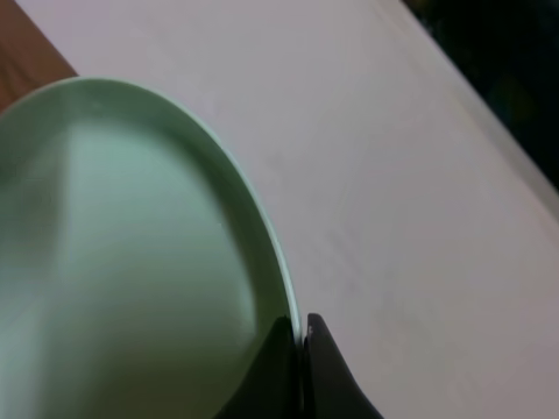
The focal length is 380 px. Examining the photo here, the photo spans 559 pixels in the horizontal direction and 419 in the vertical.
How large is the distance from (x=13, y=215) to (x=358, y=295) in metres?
0.419

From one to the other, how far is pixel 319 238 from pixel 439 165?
176mm

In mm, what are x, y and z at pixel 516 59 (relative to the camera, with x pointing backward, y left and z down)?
(-445, -288, -182)

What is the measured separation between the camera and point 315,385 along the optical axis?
6.2 cm

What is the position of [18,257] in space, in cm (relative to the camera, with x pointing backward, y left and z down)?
(-16.4, 11.2, 2.1)

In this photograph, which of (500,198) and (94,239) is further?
(500,198)

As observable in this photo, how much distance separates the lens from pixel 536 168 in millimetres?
453

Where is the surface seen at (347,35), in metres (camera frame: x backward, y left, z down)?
(-0.460, -0.084, -0.214)

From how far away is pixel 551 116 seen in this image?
44.6cm

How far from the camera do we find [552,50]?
0.434m

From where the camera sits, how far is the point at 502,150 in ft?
1.489

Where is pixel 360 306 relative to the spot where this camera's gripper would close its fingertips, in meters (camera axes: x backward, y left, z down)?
(-0.412, -0.107, 0.097)

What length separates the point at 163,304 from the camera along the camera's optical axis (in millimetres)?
144

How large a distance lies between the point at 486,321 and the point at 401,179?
217 millimetres

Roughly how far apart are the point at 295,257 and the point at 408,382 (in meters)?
0.234

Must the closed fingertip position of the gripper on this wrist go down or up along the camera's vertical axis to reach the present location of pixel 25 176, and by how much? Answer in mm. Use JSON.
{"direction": "up", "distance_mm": 49}

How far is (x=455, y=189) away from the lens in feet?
1.513

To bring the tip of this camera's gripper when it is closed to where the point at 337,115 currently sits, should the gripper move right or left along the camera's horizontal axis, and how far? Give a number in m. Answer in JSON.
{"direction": "right", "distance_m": 0.069}

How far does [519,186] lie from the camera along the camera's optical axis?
455mm

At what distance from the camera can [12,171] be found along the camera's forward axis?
16.3 cm

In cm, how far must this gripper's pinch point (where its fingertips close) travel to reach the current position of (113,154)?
10.7

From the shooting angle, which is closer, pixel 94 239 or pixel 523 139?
pixel 94 239

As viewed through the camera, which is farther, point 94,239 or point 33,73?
point 33,73

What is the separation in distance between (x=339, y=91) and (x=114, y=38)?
31.4cm

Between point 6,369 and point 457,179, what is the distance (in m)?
0.461
